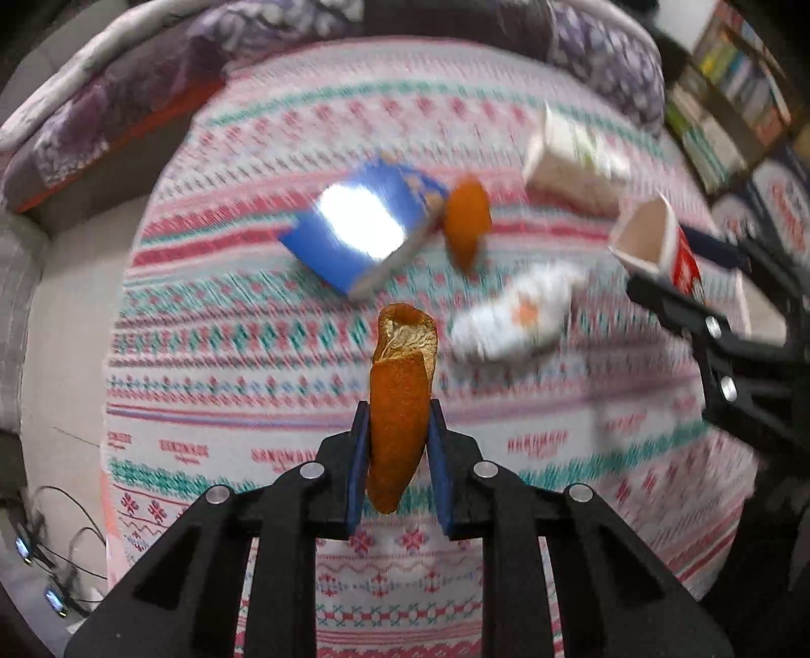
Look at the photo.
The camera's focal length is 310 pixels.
Operator: In the real world, how wide is the orange peel in meters?
Robot: ~0.022 meters
Operator: Compute the depth of the orange peel in camera coordinates. (in meters)
Robot: ~0.107 meters
